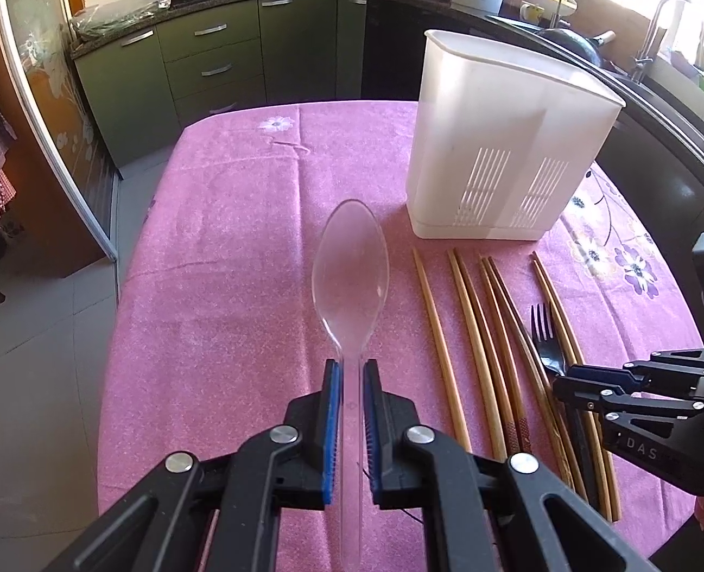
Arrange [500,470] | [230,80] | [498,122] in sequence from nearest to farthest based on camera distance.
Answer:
1. [500,470]
2. [498,122]
3. [230,80]

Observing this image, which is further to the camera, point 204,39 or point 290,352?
point 204,39

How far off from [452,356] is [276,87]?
1.732 meters

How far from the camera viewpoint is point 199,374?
7.85 inches

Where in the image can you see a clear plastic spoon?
(351, 270)

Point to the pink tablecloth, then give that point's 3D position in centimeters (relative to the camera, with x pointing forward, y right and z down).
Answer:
(222, 270), at (24.7, -10.0, -1.2)

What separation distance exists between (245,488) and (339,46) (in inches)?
73.49

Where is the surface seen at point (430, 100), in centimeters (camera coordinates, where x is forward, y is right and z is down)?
(18.0, 4.9, -11.5)

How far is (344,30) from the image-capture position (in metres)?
1.289

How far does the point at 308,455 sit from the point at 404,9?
4.456ft

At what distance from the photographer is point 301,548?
0.143 metres

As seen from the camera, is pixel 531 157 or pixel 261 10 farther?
pixel 261 10

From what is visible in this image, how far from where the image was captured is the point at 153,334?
21.3 cm

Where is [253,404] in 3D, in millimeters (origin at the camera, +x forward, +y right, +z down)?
(192, -61, 73)

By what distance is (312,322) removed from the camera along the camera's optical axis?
225 millimetres

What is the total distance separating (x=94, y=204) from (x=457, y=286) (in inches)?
54.85

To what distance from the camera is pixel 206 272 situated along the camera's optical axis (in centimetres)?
24.5

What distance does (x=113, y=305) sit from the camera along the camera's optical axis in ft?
3.319

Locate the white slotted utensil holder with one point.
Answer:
(505, 140)

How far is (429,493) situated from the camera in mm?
58
